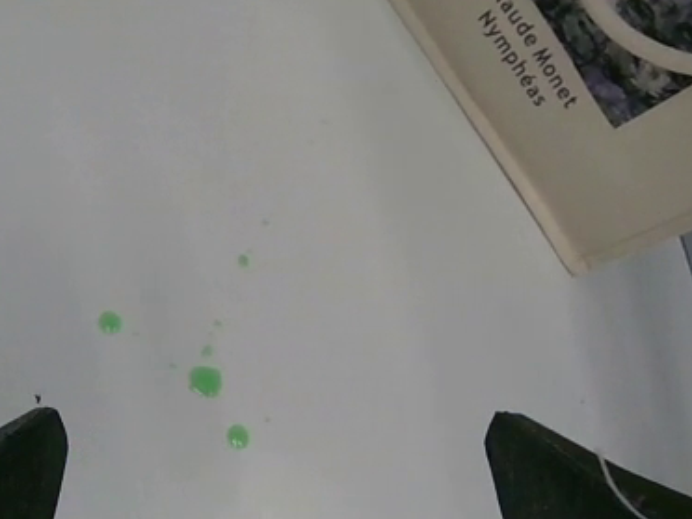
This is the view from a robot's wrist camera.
Input: distance from camera to pixel (298,149)?
Output: 48.4 cm
Input: Which is nearer to us in this shot, pixel (564,333) or pixel (432,406)?
Output: Pixel (432,406)
Input: Any idea how far pixel (432,406) is from pixel (255,352)?
Output: 13.7 cm
Input: please estimate depth for pixel (689,144)
Output: 53.0 cm
Input: Checking: how far is pixel (612,110) from my camera right now?
Output: 54.5 cm
Input: Give me the depth of pixel (242,211).
Output: 43.8 cm
